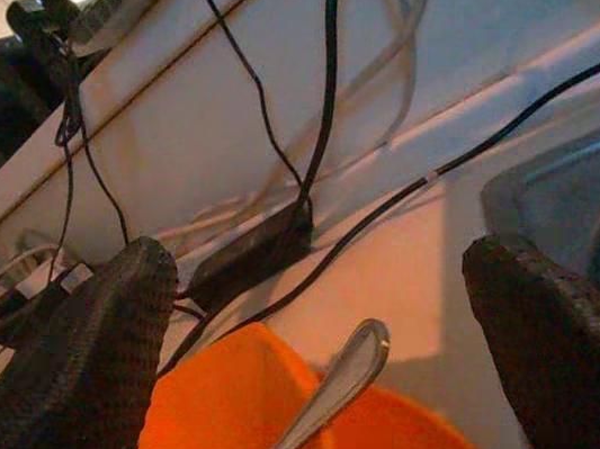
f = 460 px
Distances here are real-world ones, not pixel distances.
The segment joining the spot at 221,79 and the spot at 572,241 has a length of 27.1 centimetres.
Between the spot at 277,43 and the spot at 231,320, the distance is 22.9 centimetres.
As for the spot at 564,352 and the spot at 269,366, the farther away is the spot at 269,366.
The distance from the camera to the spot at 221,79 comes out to 36.3 centimetres.
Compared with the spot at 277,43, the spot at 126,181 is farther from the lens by 11.9 centimetres.
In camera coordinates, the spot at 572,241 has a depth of 22.9 centimetres.
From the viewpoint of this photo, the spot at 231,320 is 39.3 centimetres away.
